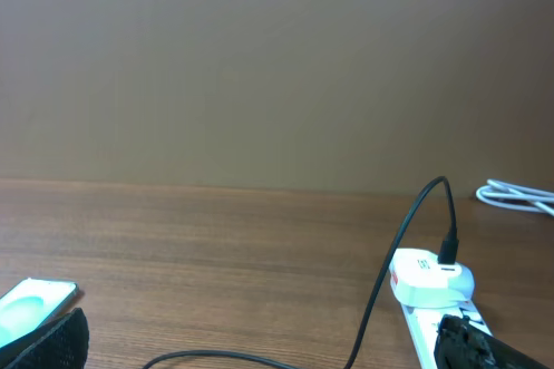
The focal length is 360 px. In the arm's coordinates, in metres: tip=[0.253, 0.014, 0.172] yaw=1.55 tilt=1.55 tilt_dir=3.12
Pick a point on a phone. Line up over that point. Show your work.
Phone: pixel (39, 297)
Going straight down, the gripper lands: below the picture
Offset right in the picture ≈ -0.229 m
Offset up in the picture ≈ 0.216 m
Picture right, in the arm's axes = (cos(yaw), sin(yaw)) = (cos(1.55), sin(1.55)) = (0.021, 1.000)
Picture up, in the arm's axes = (-sin(yaw), cos(yaw)) = (-1.000, 0.021)
Move = offset right * picture right + offset up * picture up = -0.229 * (0.021, 1.000) + 0.216 * (-1.000, 0.021) = (-0.221, -0.224) m
Target = tip + move = (0.253, 0.014) + (-0.221, -0.224) = (0.032, -0.210) m
Length of the move = sqrt((-0.221)^2 + (-0.224)^2) = 0.315 m
Lined up to begin with (within 0.02 m)? 0.315 >= 0.02, so no
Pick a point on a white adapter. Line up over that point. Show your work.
White adapter: pixel (434, 285)
Going straight down, the gripper lands: below the picture
Offset right in the picture ≈ 0.156 m
Offset up in the picture ≈ 0.190 m
Picture right, in the arm's axes = (cos(yaw), sin(yaw)) = (cos(1.55), sin(1.55)) = (0.021, 1.000)
Picture up, in the arm's axes = (-sin(yaw), cos(yaw)) = (-1.000, 0.021)
Move = offset right * picture right + offset up * picture up = 0.156 * (0.021, 1.000) + 0.190 * (-1.000, 0.021) = (-0.187, 0.160) m
Target = tip + move = (0.253, 0.014) + (-0.187, 0.160) = (0.066, 0.174) m
Length of the move = sqrt((-0.187)^2 + 0.160^2) = 0.246 m
Lined up to begin with (within 0.02 m)? 0.246 >= 0.02, so no
